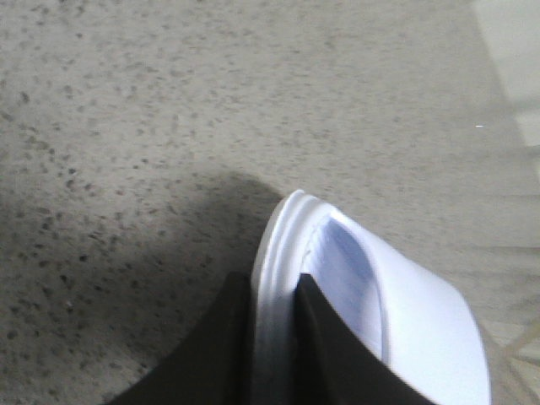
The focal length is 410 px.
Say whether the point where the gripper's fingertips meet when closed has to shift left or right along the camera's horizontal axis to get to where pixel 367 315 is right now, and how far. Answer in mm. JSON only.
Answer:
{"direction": "right", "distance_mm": 35}

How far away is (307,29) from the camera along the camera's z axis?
22.9 centimetres

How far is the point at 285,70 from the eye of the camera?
21.3cm

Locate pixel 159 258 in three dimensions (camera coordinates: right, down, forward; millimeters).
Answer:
(-41, 27, 154)

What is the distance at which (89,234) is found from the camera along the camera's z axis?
0.449 feet

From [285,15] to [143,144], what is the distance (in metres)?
0.11

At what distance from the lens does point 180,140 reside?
16.4cm

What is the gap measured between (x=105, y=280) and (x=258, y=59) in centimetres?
12.0

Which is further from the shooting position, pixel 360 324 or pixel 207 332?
pixel 360 324

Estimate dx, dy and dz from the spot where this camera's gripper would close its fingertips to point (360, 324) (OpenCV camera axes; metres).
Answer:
(0.033, 0.017, 0.033)

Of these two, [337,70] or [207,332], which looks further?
[337,70]

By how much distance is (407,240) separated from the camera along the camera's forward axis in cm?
30.2

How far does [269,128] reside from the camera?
0.20 meters

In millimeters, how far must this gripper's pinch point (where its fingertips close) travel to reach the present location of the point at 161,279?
55

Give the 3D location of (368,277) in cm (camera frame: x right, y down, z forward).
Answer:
(3.6, 3.3, 15.3)

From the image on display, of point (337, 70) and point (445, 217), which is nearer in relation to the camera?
point (337, 70)

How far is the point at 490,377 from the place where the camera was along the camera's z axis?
1.379 feet

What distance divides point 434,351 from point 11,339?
13.1 cm

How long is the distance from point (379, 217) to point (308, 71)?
108 mm

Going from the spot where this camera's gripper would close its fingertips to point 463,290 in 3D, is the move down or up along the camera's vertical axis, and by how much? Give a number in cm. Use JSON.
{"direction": "down", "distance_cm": 6.1}

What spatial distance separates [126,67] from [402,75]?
222mm

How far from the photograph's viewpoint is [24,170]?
12.4 centimetres

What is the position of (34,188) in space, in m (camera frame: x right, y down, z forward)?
(-0.071, 0.001, 0.126)

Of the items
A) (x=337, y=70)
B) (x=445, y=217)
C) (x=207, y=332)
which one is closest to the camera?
(x=207, y=332)

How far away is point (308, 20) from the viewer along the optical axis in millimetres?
230

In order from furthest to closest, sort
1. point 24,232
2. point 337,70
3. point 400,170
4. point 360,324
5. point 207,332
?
point 400,170, point 337,70, point 360,324, point 24,232, point 207,332

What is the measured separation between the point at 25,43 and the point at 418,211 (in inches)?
10.81
